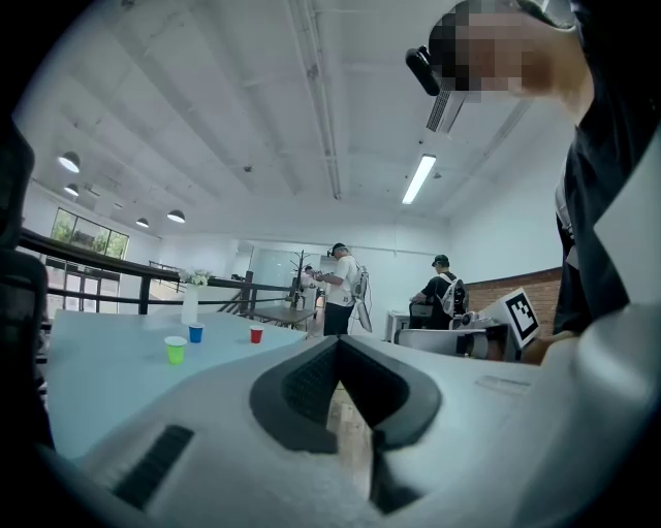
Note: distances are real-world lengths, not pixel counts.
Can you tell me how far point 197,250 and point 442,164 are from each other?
689.1cm

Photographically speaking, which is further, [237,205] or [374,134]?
[237,205]

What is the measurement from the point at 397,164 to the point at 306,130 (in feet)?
5.849

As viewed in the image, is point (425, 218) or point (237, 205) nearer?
point (425, 218)

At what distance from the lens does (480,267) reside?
234.4 centimetres

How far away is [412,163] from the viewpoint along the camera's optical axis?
2.443 m

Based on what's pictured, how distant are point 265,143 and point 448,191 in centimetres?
382.2

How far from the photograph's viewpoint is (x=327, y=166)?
2.803 m

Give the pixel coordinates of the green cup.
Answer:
[176,350]

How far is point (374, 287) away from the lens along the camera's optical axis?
3.515 m

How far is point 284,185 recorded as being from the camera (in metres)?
3.797

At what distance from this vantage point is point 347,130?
1948 millimetres

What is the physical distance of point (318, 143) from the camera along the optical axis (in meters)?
2.496

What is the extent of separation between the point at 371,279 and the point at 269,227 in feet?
9.861

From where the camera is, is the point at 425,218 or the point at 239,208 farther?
the point at 239,208

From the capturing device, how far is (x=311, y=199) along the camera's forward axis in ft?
13.139

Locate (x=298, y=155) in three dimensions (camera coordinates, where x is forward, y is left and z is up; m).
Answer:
(2.777, 0.762, 2.158)

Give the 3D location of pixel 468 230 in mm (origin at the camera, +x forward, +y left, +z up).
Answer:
(2748, -2847, 657)
